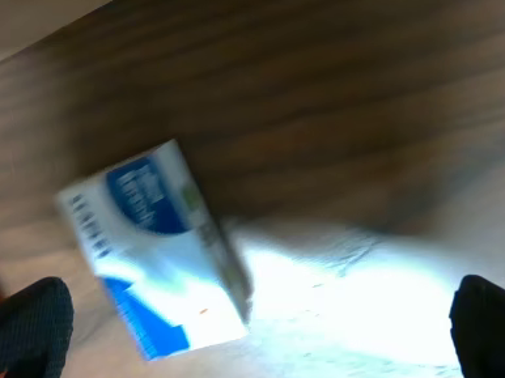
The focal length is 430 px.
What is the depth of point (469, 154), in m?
0.107
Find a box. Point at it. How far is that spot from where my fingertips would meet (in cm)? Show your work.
Where the fingertips would meet: pixel (256, 310), depth ≈ 9.5 cm
Box: pixel (158, 254), depth ≈ 10.4 cm
Ahead = object depth - fingertip depth = 10.4 - 9.5 = 0.9 cm
Right of the fingertips ≈ -2.4 cm
Down from the fingertips ≈ -1.0 cm
Straight-line distance = √(ahead² + right² + down²) = √(0.9² + (-2.4)² + (-1.0)²) = 2.8 cm
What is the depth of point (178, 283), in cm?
10.5
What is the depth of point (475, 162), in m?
0.108
